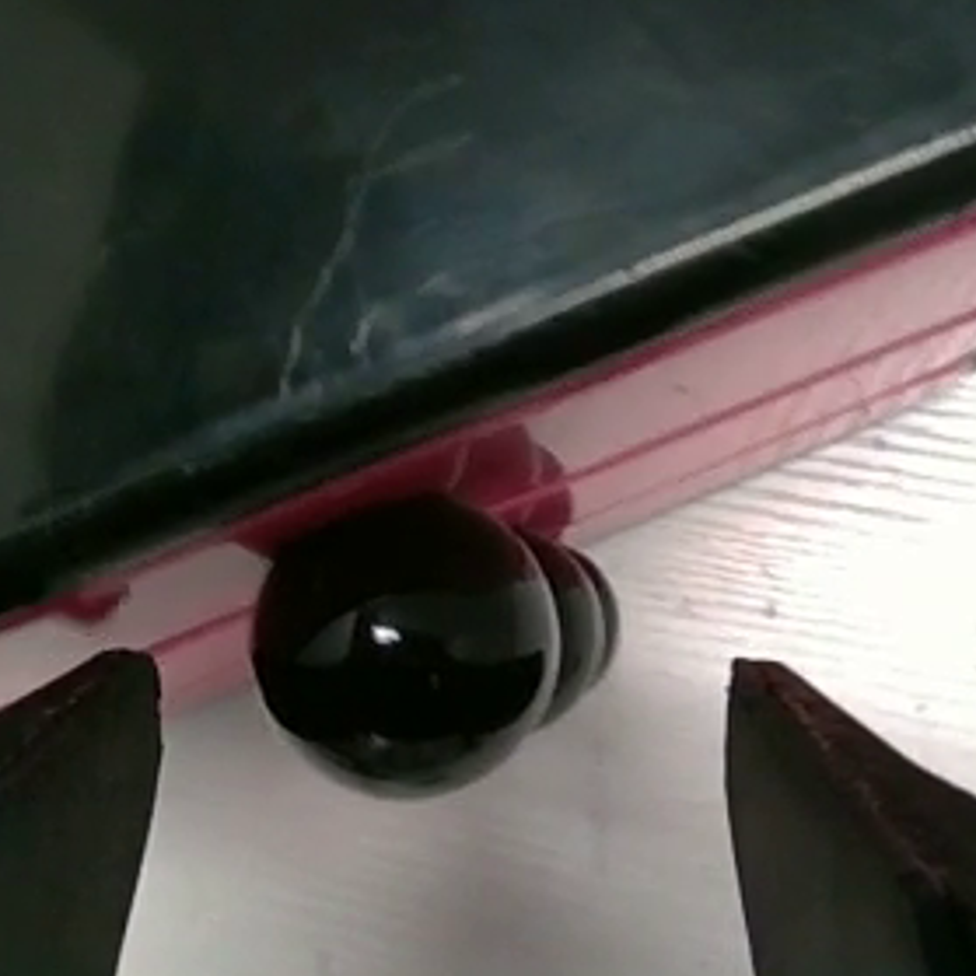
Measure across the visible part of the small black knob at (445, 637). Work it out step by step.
Real span ≈ 2.9 cm
Opposite edges: (264, 698), (553, 602)
Span in the image = √((553 − 264)² + (698 − 602)²) = 305 px
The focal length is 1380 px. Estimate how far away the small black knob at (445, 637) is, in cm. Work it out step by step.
Depth = focal length × real span ÷ span in the image = 1380 × 2.9 ÷ 305 = 13.1 cm
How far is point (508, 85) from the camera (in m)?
0.105
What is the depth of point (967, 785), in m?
0.273
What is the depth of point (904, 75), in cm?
10.1
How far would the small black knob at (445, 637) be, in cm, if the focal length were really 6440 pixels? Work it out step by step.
Depth = focal length × real span ÷ span in the image = 6440 × 2.9 ÷ 305 = 61.2 cm
